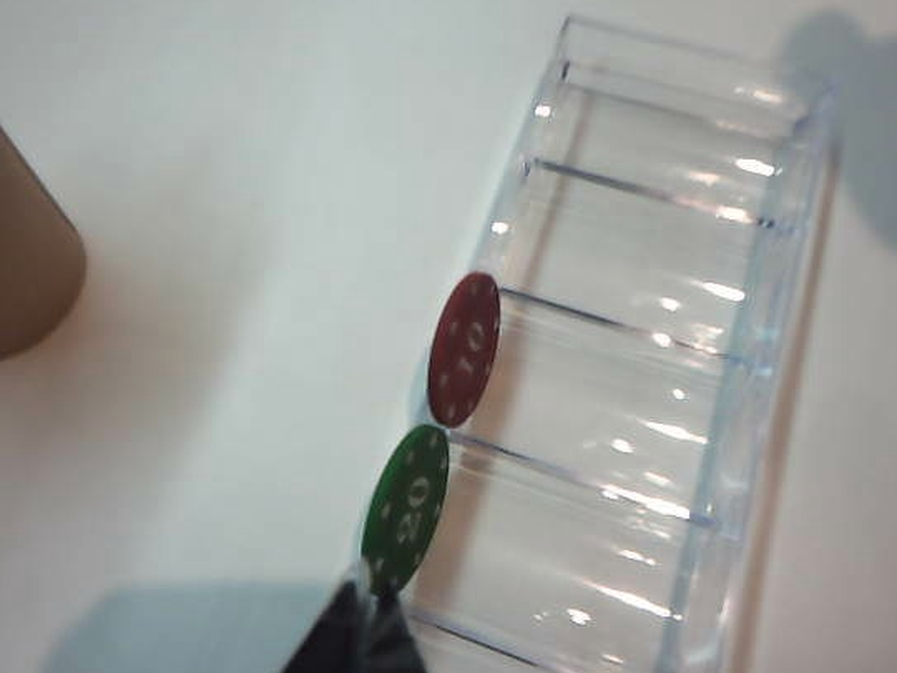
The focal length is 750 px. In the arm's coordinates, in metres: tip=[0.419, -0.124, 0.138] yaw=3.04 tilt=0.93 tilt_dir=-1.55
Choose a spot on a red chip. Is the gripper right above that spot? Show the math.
Red chip: pixel (465, 334)
Where the gripper would land: (455, 628)
Error right in the picture ~ 0.005 m
Error up in the picture ~ 0.062 m
Picture right, in the arm's axes = (cos(yaw), sin(yaw)) = (cos(3.04), sin(3.04)) = (-0.995, 0.101)
Picture up, in the arm's axes = (-sin(yaw), cos(yaw)) = (-0.101, -0.995)
Move = error right * picture right + error up * picture up = 0.005 * (-0.995, 0.101) + 0.062 * (-0.101, -0.995) = (-0.011, -0.061) m
Target = tip + move = (0.419, -0.124) + (-0.011, -0.061) = (0.408, -0.185) m
Length of the move = sqrt((-0.011)**2 + (-0.061)**2) = 0.062 m
Lined up (within 0.02 m)? 0.062 >= 0.02, so no
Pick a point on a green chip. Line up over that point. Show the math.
Green chip: pixel (411, 491)
Where the gripper would land: (455, 628)
Error right in the picture ~ -0.007 m
Error up in the picture ~ 0.026 m
Picture right, in the arm's axes = (cos(yaw), sin(yaw)) = (cos(3.04), sin(3.04)) = (-0.995, 0.101)
Picture up, in the arm's axes = (-sin(yaw), cos(yaw)) = (-0.101, -0.995)
Move = error right * picture right + error up * picture up = -0.007 * (-0.995, 0.101) + 0.026 * (-0.101, -0.995) = (0.004, -0.027) m
Target = tip + move = (0.419, -0.124) + (0.004, -0.027) = (0.423, -0.151) m
Length of the move = sqrt(0.004**2 + (-0.027)**2) = 0.027 m
Lined up before the move (within 0.02 m)? 0.027 >= 0.02, so no
